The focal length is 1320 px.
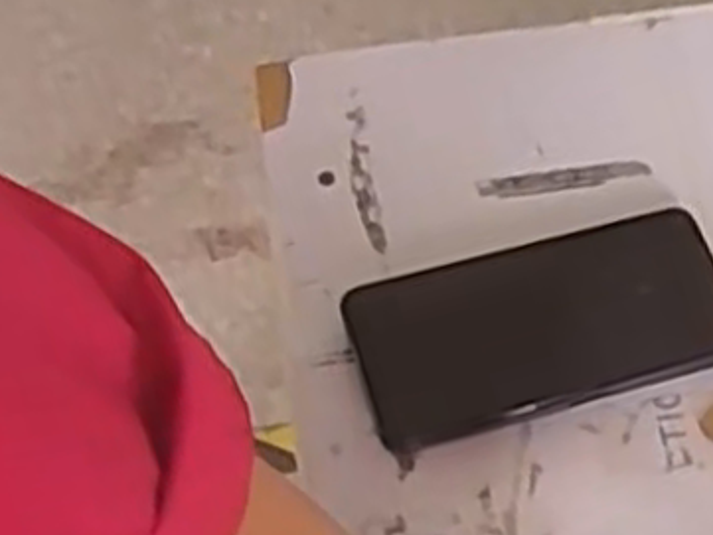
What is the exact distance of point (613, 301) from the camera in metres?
0.57

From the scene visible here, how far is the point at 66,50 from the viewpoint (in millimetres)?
1763

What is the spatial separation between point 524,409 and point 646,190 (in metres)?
0.13

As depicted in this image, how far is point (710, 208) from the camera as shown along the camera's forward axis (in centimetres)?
60.6

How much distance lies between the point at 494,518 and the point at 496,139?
0.19 meters

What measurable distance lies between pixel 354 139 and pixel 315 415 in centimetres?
14.3

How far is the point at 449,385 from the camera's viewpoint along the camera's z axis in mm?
556

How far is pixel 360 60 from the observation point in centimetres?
65.8

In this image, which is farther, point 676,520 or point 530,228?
point 530,228

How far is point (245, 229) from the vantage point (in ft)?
5.03

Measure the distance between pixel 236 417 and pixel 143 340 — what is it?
0.04 meters

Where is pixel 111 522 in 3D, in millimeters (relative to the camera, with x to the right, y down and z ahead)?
(-63, 66, 345)

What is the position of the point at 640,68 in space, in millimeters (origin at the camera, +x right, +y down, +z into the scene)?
(138, -97, 637)

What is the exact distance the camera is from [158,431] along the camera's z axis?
37.3 cm

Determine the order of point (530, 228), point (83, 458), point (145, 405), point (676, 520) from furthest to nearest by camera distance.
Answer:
1. point (530, 228)
2. point (676, 520)
3. point (145, 405)
4. point (83, 458)

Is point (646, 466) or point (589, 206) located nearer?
point (646, 466)

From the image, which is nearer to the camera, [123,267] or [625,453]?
[123,267]

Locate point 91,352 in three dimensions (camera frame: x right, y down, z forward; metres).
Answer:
(-0.072, 0.024, 0.369)

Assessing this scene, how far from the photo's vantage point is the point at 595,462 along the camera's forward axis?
0.55 metres

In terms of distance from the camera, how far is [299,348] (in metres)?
0.58

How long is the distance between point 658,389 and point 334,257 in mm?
159

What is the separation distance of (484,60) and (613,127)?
0.244ft

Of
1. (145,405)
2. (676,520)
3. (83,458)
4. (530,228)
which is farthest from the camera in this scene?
(530,228)
